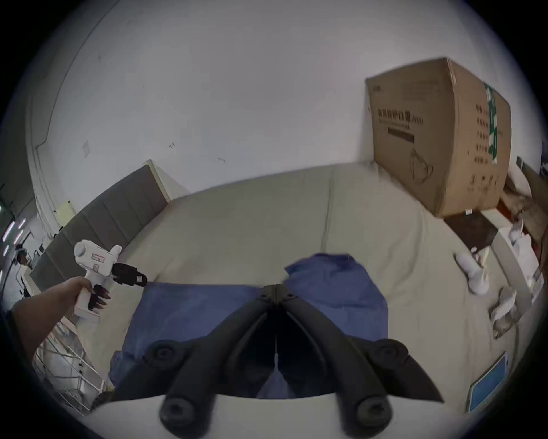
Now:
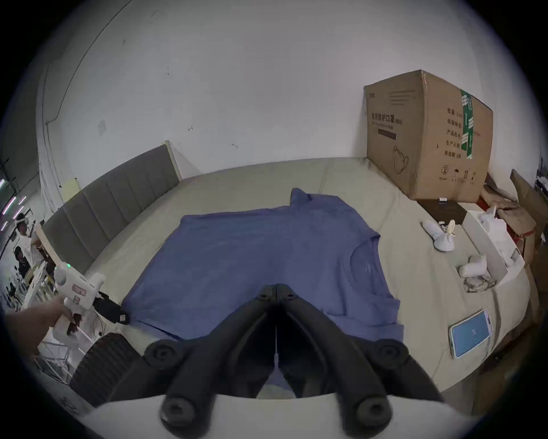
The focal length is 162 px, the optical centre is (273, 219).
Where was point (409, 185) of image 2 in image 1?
[435, 201]
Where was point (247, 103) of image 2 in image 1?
[231, 109]
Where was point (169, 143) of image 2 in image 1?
[152, 162]
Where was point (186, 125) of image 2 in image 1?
[167, 141]
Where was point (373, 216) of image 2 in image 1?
[401, 254]
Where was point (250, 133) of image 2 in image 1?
[237, 144]
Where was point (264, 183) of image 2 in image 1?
[258, 206]
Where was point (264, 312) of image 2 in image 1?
on the gripper
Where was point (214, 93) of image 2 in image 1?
[193, 102]
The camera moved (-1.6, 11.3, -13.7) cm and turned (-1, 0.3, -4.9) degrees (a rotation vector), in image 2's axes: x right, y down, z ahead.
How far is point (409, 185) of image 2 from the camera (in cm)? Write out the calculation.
Match in image 1: (435, 201)
Lens distortion: too large to triangulate
Estimated depth: about 48.8 cm
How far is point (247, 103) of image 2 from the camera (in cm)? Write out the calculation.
Match in image 1: (231, 109)
Lens distortion: too large to triangulate
Estimated depth: about 88.5 cm
